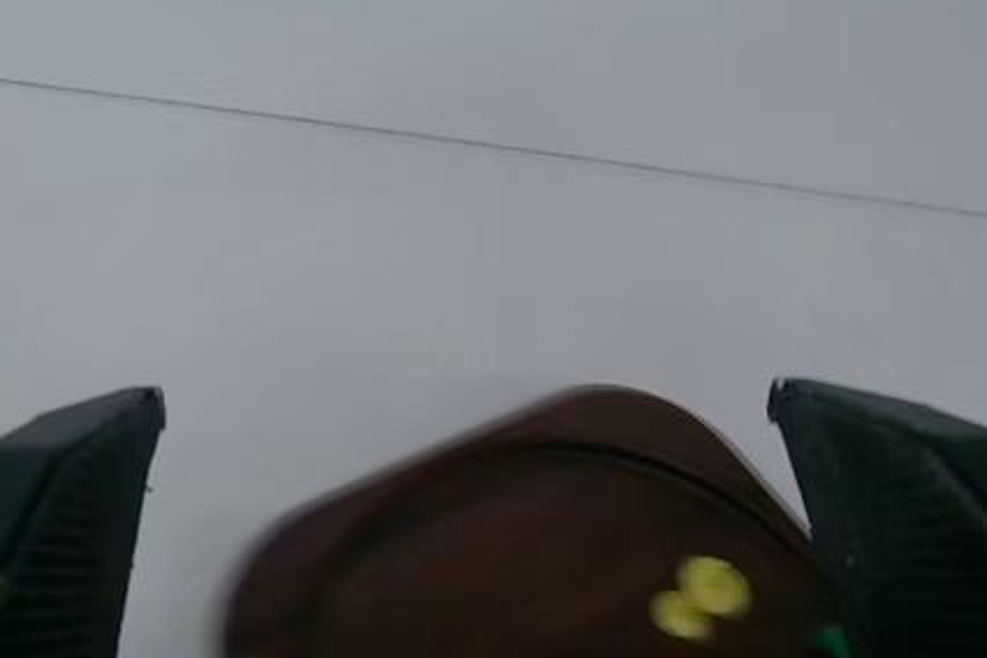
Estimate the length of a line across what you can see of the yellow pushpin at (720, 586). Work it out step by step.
Actual size ≈ 1.2 cm
Opposite edges: (680, 586), (747, 586)
Size in pixels = 747 − 680 = 67 px
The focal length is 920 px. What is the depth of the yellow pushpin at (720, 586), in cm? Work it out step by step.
Depth = focal length × actual size / size in pixels = 920 × 1.2 / 67 = 16.5 cm
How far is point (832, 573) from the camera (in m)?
0.092
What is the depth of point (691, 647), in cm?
15.8
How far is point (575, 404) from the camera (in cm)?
18.7
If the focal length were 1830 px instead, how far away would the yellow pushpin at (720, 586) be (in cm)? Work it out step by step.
Depth = focal length × actual size / size in pixels = 1830 × 1.2 / 67 = 32.8 cm
